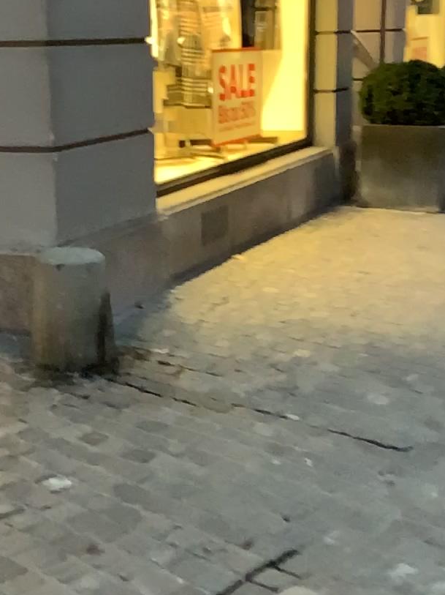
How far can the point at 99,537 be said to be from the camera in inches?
119

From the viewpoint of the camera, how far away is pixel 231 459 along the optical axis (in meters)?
3.56

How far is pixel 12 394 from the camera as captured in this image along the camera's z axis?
13.4 ft

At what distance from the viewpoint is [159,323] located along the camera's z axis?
4.96m

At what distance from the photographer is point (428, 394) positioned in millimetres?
4158

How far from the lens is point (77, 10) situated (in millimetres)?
4671

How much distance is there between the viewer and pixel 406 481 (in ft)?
11.1

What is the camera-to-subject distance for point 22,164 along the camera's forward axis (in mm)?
4660
